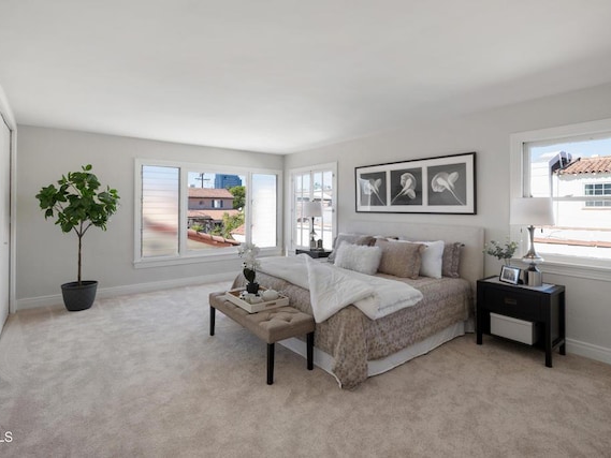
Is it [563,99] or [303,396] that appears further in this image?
[563,99]

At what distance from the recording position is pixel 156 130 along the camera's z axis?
188 inches

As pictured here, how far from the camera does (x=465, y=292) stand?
140 inches

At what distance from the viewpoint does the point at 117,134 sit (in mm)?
5046

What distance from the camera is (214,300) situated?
3447 millimetres

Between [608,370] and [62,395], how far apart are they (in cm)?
427

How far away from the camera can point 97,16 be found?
6.72ft

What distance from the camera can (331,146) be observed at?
18.7 feet

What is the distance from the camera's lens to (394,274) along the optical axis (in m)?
3.74

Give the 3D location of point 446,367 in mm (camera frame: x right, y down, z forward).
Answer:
(1192, 1172, 2861)

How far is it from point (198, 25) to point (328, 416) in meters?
2.61

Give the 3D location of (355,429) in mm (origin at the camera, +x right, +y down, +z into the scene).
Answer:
(307, 1218, 2060)

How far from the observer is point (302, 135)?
5083 millimetres

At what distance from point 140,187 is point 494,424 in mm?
5287

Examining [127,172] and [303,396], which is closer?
[303,396]

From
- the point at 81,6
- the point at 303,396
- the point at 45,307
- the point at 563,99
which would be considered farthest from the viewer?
the point at 45,307

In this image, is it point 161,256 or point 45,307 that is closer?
point 45,307

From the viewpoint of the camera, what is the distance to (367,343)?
2614mm

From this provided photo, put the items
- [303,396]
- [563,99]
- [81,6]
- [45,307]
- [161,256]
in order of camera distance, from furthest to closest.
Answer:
[161,256]
[45,307]
[563,99]
[303,396]
[81,6]

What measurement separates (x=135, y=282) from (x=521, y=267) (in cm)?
523

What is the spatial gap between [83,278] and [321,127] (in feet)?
13.2

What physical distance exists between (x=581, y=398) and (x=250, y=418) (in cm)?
231

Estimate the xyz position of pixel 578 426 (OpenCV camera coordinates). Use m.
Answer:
(1.69, 1.22, 2.08)
